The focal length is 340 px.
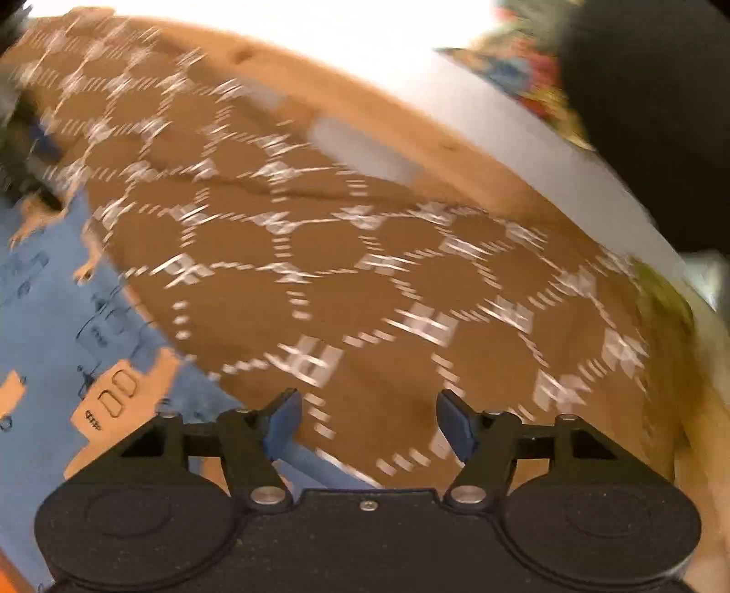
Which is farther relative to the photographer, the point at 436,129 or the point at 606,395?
the point at 436,129

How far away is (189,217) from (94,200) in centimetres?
9.1

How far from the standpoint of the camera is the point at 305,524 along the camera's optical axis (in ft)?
0.16

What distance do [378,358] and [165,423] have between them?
0.13 meters

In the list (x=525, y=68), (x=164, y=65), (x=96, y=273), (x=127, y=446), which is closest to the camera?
(x=127, y=446)

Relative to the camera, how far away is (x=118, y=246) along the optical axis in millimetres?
184

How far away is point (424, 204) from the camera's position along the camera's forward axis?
0.33 m

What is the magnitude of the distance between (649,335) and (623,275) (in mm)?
61

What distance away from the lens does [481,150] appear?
0.34 meters

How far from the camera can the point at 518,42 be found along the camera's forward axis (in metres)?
0.30

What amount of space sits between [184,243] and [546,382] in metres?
0.26

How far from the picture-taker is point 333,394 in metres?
0.17

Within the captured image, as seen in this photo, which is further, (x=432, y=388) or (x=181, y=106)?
(x=181, y=106)

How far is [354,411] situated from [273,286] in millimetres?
96

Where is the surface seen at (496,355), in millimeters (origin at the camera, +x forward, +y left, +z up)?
(203, -78, -24)

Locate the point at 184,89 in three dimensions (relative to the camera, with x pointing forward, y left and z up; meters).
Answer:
(0.288, 0.217, 0.263)

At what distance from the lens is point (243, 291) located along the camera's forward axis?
203 mm

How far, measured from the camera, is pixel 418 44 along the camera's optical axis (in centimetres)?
32.9

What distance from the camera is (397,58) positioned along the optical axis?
344mm

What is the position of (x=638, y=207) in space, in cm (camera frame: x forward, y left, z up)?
(36.5, -38.9, 15.7)

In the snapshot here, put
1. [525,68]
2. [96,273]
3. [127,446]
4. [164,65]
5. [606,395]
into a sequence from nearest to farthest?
1. [127,446]
2. [96,273]
3. [606,395]
4. [164,65]
5. [525,68]

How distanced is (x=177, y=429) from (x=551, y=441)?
3.92 inches

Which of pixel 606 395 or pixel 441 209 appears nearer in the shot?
pixel 606 395
